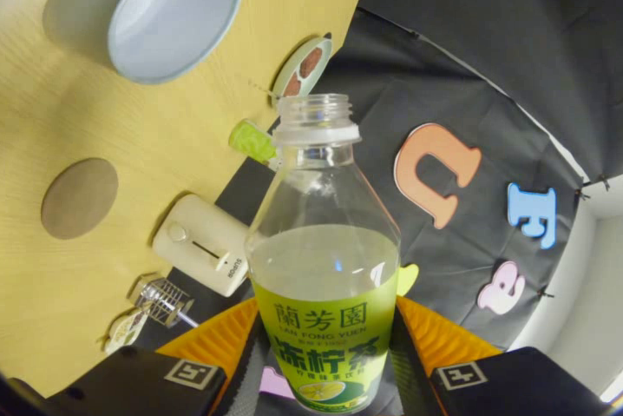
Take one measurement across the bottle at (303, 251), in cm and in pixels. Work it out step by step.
Actual span ≈ 6.1 cm
Endpoints: (245, 250), (399, 255)
Span in the image = √((399 − 245)² + (255 − 250)²) = 154 px
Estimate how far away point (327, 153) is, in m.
0.103
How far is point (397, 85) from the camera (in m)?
0.806
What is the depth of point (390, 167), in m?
0.791
